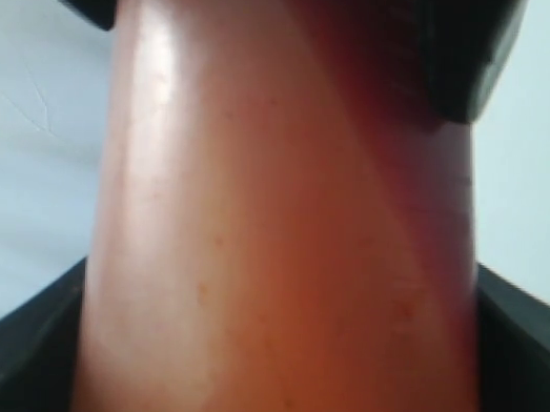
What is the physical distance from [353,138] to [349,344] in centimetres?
3.1

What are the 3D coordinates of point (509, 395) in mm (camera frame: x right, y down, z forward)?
(39, 31, 87)

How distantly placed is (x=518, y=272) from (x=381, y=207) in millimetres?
366

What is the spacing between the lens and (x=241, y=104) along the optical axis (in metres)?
0.078

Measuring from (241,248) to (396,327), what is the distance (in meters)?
0.027

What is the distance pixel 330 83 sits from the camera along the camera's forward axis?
0.079m

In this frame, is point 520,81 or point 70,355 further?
point 520,81

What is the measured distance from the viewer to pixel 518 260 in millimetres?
395

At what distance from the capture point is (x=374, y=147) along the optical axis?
8.0 cm

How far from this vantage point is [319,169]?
7.8 cm

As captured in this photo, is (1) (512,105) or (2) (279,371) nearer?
(2) (279,371)

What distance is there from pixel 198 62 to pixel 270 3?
1.4cm

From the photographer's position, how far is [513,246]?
393mm

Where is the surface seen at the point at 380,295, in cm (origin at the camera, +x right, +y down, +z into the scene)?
(1.6, 1.4, 7.9)

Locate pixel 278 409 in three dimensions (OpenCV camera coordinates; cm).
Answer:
(0.0, 2.9, 7.6)

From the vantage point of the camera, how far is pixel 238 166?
3.07 inches

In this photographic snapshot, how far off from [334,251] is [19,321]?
5.6 centimetres

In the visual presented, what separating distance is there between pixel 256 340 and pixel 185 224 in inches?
0.79

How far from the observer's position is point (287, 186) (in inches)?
3.05

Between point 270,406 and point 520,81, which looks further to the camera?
point 520,81

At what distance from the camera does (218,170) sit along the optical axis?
0.078 metres
